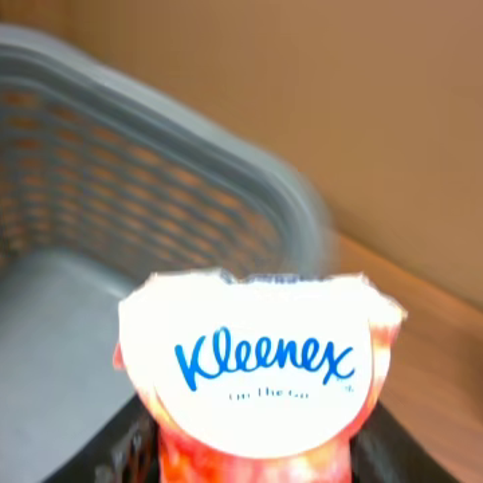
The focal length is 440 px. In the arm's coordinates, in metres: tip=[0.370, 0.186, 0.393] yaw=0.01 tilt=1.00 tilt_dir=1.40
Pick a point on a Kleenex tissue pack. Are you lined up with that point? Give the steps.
Kleenex tissue pack: pixel (262, 361)
Going straight down, the gripper lands at: (252, 396)
Gap right in the picture ~ -0.007 m (measured in the arm's xy plane; from this camera angle, the point appears right of the landing spot)
Gap up in the picture ~ -0.001 m
Picture right, in the arm's axes = (cos(yaw), sin(yaw)) = (cos(0.01), sin(0.01)) = (1.000, 0.010)
Picture up, in the arm's axes = (-sin(yaw), cos(yaw)) = (-0.010, 1.000)
Move = gap right * picture right + gap up * picture up = -0.007 * (1.000, 0.010) + (-0.001) * (-0.010, 1.000) = (-0.007, -0.001) m
Goal = tip + move = (0.370, 0.186) + (-0.007, -0.001) = (0.363, 0.185) m
Length of the move = sqrt((-0.007)**2 + (-0.001)**2) = 0.007 m
Lined up (within 0.02 m)? 0.007 < 0.02, so yes
